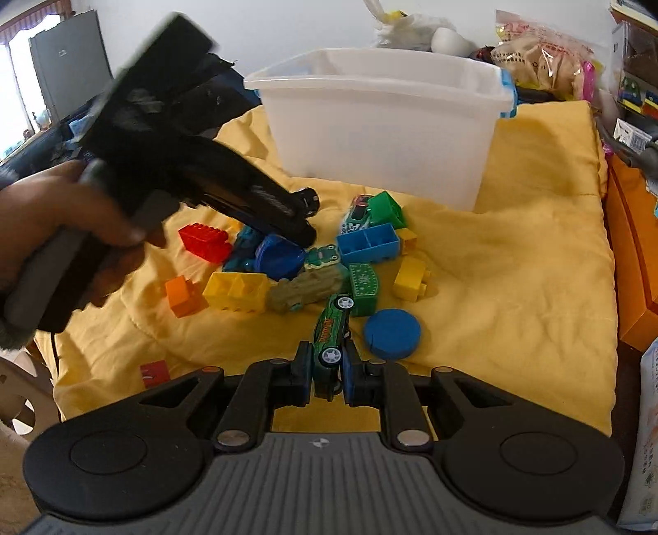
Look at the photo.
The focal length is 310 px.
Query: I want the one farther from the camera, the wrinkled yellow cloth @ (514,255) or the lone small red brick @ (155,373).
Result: The wrinkled yellow cloth is more distant.
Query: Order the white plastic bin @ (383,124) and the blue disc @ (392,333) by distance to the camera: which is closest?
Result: Looks like the blue disc.
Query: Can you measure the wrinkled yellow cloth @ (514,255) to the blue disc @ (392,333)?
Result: Just about 138 millimetres.
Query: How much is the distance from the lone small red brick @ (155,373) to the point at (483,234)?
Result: My estimate is 284 millimetres.
